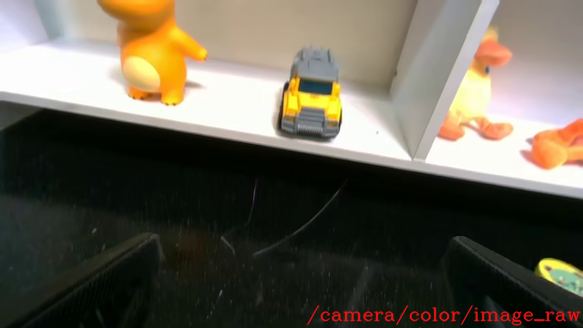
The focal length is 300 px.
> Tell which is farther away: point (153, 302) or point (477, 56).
Point (477, 56).
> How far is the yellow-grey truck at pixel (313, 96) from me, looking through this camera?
0.281 meters.
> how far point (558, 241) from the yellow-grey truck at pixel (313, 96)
0.340 meters.
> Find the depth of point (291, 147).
0.299 meters.
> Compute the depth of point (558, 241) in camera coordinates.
0.345 meters.
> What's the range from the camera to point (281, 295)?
0.258 meters.
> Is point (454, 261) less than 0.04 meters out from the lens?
Nope.
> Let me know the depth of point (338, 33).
0.407 meters.
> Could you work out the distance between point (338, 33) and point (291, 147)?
0.208 meters.
